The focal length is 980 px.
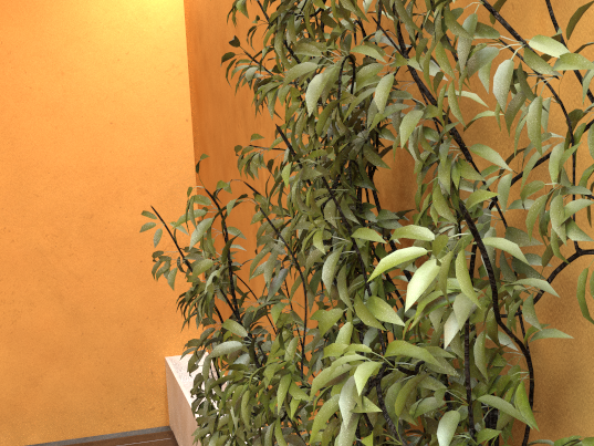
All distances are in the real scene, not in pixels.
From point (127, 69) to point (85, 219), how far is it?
0.88m

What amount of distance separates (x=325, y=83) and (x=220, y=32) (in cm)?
302

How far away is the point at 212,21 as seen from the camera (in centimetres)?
466

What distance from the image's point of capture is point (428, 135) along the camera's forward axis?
1659mm

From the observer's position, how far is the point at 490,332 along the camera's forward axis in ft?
5.30

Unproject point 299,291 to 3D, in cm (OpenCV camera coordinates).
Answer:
(1, 24, 352)

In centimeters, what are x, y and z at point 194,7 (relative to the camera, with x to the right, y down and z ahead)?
(-55, -115, 515)

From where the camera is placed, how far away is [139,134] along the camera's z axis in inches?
217

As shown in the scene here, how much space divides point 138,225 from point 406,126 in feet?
13.7

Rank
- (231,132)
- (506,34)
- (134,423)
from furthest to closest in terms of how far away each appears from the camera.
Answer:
1. (134,423)
2. (231,132)
3. (506,34)

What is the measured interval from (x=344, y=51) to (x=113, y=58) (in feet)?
12.8

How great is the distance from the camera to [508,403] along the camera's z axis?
1.38 meters

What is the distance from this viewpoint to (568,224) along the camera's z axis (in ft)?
4.03

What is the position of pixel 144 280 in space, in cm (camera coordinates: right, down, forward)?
(-87, 33, 561)

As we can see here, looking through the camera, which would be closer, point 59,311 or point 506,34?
point 506,34

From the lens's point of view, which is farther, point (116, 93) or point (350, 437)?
point (116, 93)

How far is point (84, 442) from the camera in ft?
18.2

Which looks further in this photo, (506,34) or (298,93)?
(298,93)

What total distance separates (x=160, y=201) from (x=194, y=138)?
0.41 metres

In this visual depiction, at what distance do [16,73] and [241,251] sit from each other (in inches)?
70.6

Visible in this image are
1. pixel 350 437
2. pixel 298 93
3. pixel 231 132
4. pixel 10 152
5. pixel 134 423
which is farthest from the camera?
pixel 134 423

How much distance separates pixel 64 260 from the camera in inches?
216

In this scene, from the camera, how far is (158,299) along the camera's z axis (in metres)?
5.64
